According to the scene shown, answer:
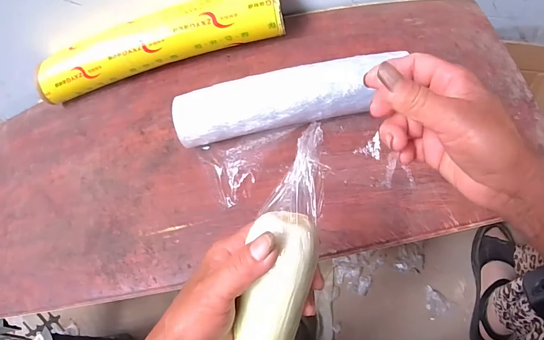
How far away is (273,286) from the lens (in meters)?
0.230

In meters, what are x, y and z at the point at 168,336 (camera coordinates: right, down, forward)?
(-0.074, 0.110, 0.233)

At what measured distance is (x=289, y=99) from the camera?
44.3cm

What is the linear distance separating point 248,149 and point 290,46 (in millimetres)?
200

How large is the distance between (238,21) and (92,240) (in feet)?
1.192

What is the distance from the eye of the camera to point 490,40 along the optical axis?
510mm

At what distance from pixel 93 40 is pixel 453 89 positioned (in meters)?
0.526

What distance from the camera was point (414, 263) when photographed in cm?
64.9

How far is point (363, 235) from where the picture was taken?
408 mm

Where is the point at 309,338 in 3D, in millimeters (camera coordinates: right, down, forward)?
(63, 302, 625)

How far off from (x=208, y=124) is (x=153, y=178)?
11.3 cm

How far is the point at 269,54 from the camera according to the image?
55.7 centimetres

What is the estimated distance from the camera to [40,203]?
0.523m

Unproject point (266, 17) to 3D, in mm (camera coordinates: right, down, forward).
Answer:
(-13, -218, 505)

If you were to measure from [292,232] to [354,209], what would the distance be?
0.214 metres

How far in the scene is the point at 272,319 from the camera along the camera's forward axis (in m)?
0.236

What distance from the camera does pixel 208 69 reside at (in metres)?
0.563
